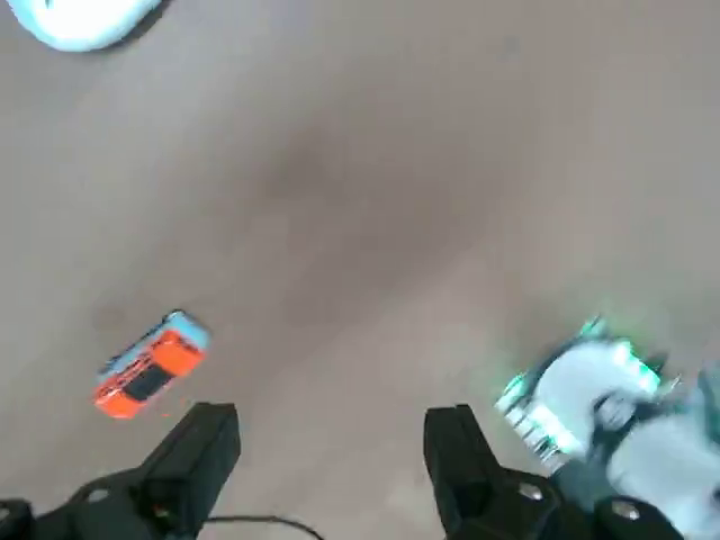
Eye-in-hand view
How much extra depth does pixel [632, 153] have over pixel [312, 181] (centimeters)? Round it. Say it as you would aloud.
nine centimetres
Pixel [271, 236] is how far from the camera (centimeters)? Round it. Say it as you would aloud.
forty-six centimetres
Tell me the distance from the viewpoint to pixel [629, 48]. Measure in centimeters. Round it. Say it as you would aloud.
forty-seven centimetres
For my depth test, please say which of pixel [109, 152] and pixel [262, 430] is the farther object.
pixel [262, 430]
What is the depth value of pixel [600, 33] (centimeters)? Round it. Say it as you would aloud.
forty-five centimetres
Report the point-to-point distance between pixel [632, 153] and pixel [629, 48]. Measure in centimeters. Round it. Say it as you would aloud.
twelve centimetres
